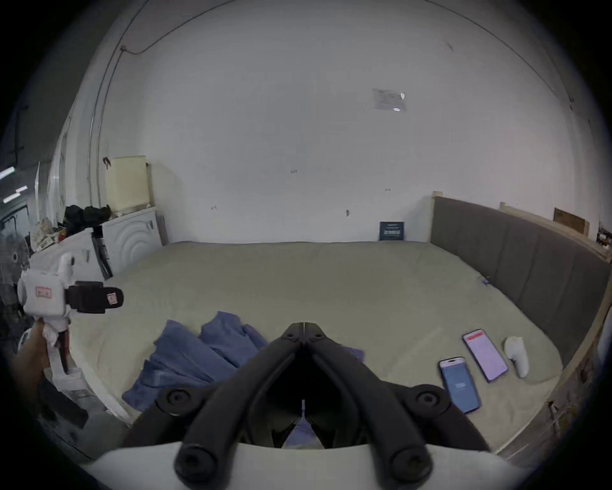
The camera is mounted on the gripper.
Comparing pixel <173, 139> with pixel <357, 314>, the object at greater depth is pixel <173, 139>.
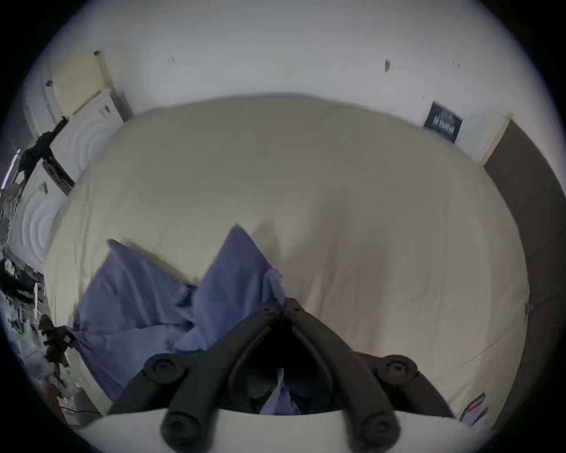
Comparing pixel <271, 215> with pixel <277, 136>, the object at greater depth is pixel <277, 136>.
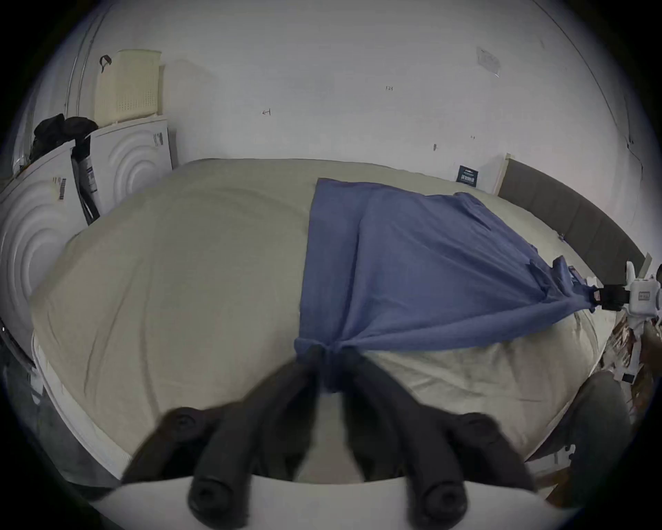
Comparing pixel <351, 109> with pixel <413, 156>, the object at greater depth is pixel <413, 156>.
